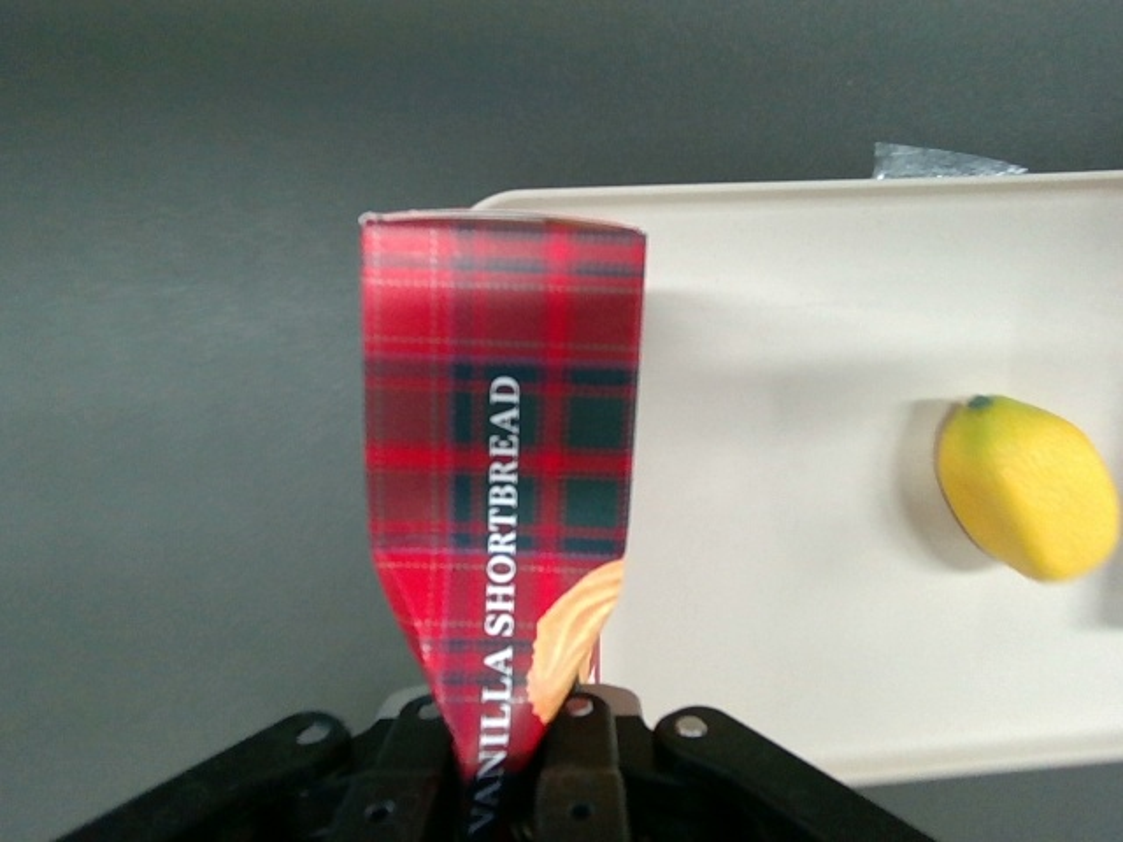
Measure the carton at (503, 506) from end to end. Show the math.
Physical span ~ 8.2 cm
Edges: (503, 220), (503, 769)
Span in the image = 769 - 220 = 549 px
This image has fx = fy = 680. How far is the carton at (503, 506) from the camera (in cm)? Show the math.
Distance = focal length * physical span / span in the image = 680 * 8.2 / 549 = 10.2 cm
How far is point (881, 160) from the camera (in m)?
0.280
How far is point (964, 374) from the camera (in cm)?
29.7
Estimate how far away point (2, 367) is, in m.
0.264
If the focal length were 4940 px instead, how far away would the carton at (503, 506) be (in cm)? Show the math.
Distance = focal length * physical span / span in the image = 4940 * 8.2 / 549 = 73.8 cm
